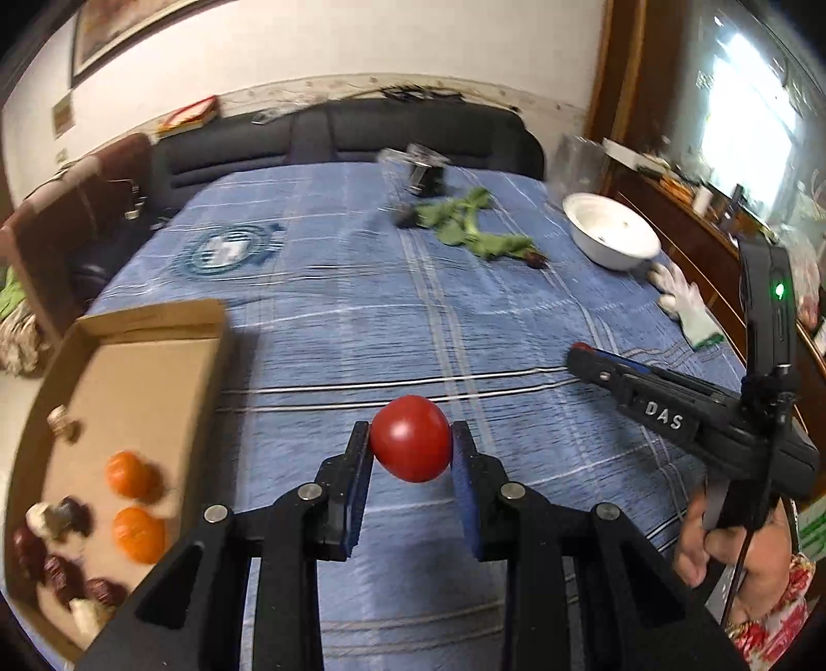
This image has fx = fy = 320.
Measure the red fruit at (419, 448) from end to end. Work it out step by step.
Actual size ≈ 3.2 cm
Endpoints: (385, 405), (439, 473)
Apparent size = sqrt((439 - 385)^2 + (473 - 405)^2) = 87 px
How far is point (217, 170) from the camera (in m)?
1.028
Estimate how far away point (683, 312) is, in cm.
28.9
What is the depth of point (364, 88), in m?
1.058
